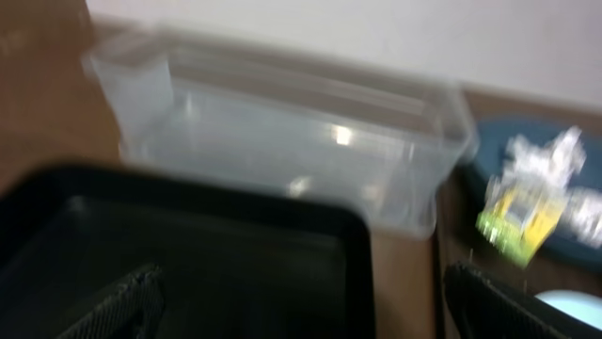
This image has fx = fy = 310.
the black tray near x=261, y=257 lateral offset from the fingertips: left by 3.3 cm
depth at the black tray: 24.8 cm
